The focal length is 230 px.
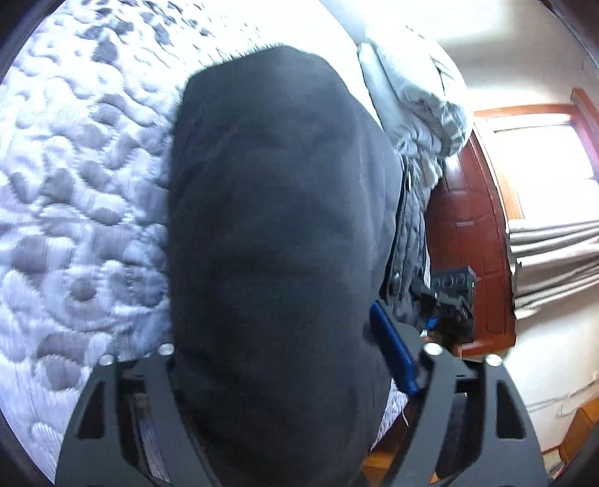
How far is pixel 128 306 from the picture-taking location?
0.094 m

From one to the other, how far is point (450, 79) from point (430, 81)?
0.434 ft

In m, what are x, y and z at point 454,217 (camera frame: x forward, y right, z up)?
(1.154, 0.925, 0.176)

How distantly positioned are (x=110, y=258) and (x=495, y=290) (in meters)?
1.497

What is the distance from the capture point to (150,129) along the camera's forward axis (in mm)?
119

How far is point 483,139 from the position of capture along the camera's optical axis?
1.163 meters

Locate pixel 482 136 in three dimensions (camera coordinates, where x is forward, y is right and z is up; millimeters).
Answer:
(1172, 1366, 833)

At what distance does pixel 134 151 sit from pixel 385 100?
0.916 m

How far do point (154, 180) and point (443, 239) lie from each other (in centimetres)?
140.6

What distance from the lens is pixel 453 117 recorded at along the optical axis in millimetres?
724

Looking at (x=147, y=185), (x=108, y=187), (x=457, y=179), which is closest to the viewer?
(x=108, y=187)

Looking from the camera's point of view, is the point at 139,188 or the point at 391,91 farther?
the point at 391,91

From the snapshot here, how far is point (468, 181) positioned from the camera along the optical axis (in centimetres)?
112.8

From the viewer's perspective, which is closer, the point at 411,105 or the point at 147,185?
the point at 147,185

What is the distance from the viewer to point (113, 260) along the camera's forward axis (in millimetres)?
91

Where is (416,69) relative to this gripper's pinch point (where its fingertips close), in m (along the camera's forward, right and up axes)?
(0.501, 0.463, 0.748)

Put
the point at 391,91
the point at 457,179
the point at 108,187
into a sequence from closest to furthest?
the point at 108,187 < the point at 391,91 < the point at 457,179

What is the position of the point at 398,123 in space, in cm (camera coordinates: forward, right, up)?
(76.3, 38.8, 49.1)

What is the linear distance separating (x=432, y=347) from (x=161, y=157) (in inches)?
7.58

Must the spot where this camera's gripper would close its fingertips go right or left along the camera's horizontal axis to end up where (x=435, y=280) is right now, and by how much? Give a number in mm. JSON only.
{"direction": "right", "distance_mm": 206}

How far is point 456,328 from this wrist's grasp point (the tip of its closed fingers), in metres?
0.239

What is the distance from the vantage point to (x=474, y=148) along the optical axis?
1107mm

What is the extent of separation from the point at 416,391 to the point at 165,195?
0.171 metres

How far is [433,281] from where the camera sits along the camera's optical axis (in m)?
0.308

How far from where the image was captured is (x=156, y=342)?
4.09 inches

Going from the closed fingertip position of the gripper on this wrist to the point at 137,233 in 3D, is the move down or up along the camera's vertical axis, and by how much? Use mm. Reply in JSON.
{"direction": "up", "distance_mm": 42}
